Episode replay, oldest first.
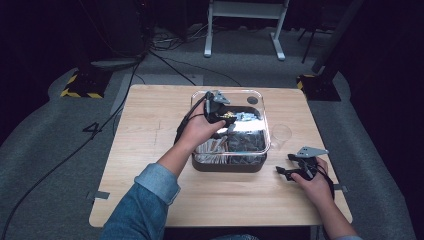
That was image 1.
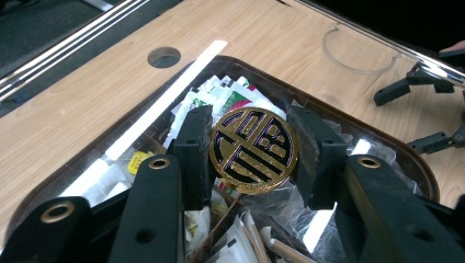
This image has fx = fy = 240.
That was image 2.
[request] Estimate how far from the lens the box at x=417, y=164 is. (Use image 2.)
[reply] 20 centimetres
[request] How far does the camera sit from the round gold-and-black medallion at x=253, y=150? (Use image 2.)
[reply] 9 centimetres
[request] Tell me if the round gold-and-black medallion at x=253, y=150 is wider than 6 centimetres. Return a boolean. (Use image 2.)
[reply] False
